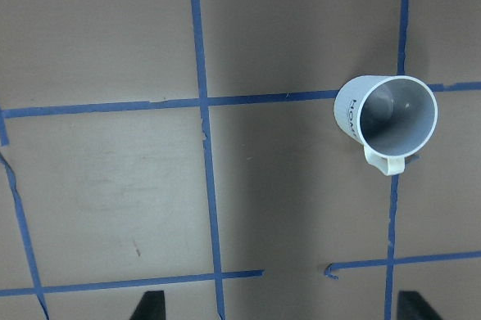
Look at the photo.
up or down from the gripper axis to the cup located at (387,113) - Up
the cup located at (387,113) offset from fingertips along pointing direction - 318mm
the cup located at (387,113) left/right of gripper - Right
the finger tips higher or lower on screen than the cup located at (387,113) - Lower
